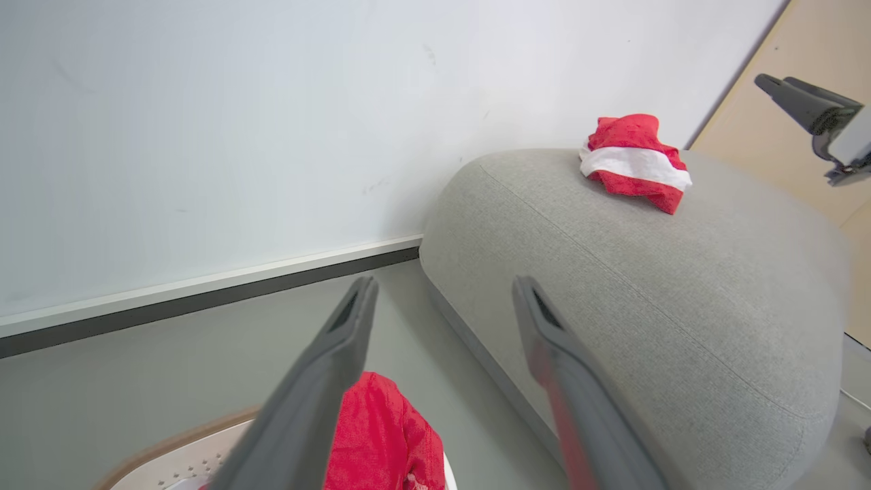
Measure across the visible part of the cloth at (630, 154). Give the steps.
True size ≈ 14.5 cm
Opposite edges: (593, 133), (688, 186)
Size in pixels = √((688 − 593)² + (186 − 133)²) = 109 px
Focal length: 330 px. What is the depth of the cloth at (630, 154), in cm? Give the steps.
Depth = focal length × true size ÷ size in pixels = 330 × 14.5 ÷ 109 = 43.9 cm
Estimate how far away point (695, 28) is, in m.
0.865
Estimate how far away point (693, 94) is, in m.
1.115
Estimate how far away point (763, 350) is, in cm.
31.8
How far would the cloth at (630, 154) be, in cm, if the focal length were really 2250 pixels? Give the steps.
Depth = focal length × true size ÷ size in pixels = 2250 × 14.5 ÷ 109 = 299.3 cm
